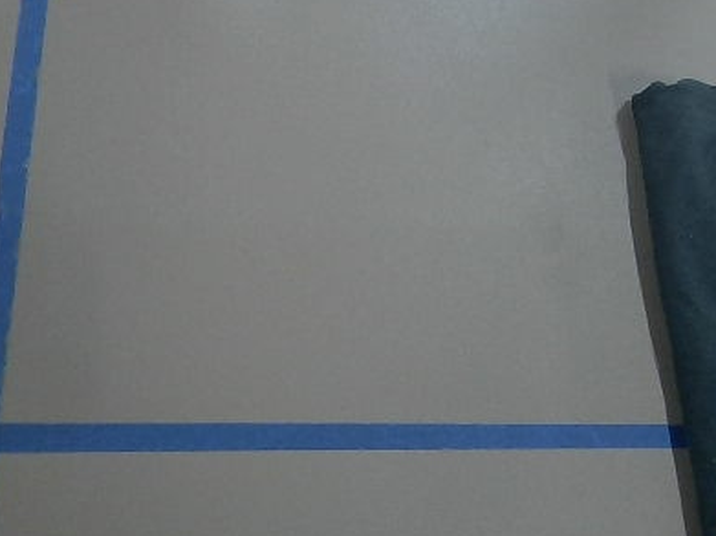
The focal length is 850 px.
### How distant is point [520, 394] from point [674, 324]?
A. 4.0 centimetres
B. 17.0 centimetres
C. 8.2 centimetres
C

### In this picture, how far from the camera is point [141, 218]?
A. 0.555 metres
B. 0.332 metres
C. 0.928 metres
B

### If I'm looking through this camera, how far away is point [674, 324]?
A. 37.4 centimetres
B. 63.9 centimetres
A

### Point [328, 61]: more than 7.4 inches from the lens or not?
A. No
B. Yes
B

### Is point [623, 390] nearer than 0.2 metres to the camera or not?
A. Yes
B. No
B

